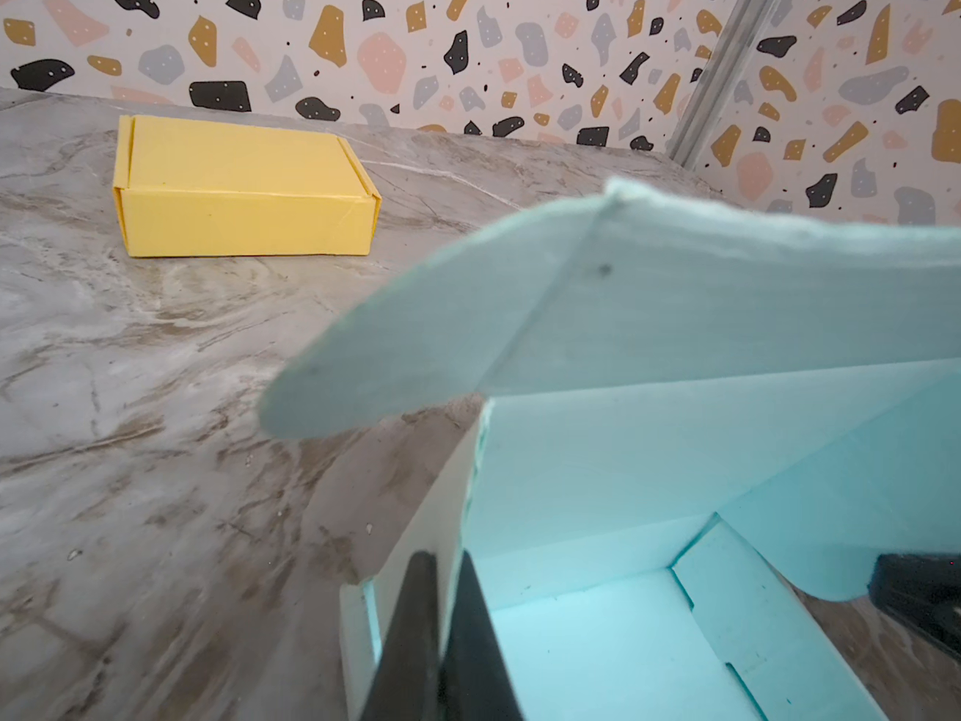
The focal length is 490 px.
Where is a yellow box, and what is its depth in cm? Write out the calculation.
Position in the image: (220, 190)
Opposite edges: (113, 186), (374, 186)
Span in pixels = 374 − 113 = 261 px
True span ≈ 15.3 cm
Depth = focal length × true span / span in pixels = 490 × 15.3 / 261 = 28.7 cm
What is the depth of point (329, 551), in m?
0.193
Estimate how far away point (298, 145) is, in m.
0.364
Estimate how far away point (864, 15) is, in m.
0.589
